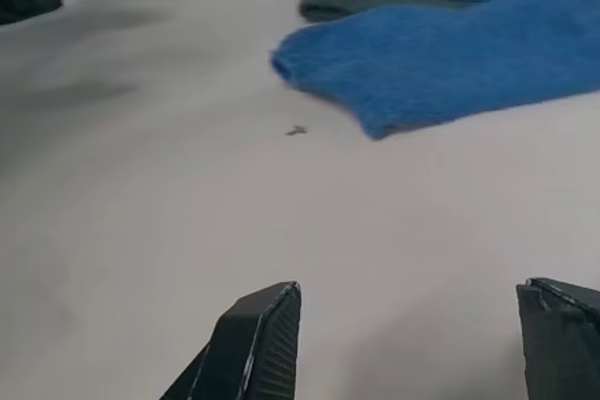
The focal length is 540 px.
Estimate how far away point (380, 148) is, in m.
0.212
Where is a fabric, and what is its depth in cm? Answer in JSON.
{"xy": [408, 66], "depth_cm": 23.5}
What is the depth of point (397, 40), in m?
0.249
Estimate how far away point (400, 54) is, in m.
0.242
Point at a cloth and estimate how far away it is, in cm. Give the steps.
Position in the image: (322, 4)
Opposite edges: (300, 4), (473, 4)
Size in the image = 473 − 300 = 173 px
Real size ≈ 9.6 cm
Distance from the camera = focal length × real size / size in the image = 540 × 9.6 / 173 = 30.0 cm
